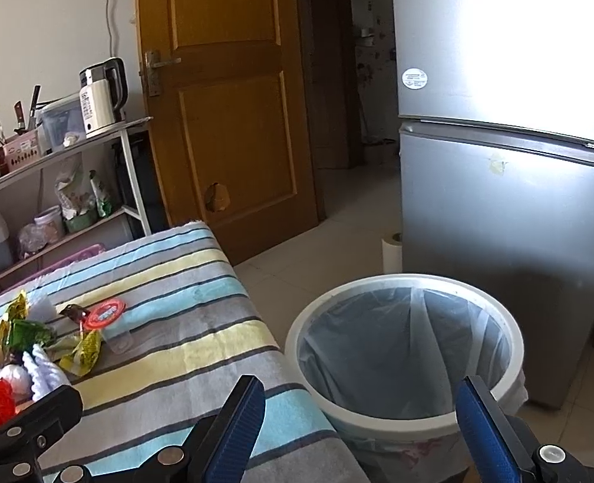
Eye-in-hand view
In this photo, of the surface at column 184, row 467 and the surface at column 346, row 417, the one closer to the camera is the surface at column 184, row 467.
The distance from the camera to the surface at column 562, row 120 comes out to 18 inches.
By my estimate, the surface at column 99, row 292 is 18 inches from the camera.
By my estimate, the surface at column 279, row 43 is 59 inches from the camera.
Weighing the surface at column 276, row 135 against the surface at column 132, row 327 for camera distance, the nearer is the surface at column 132, row 327.
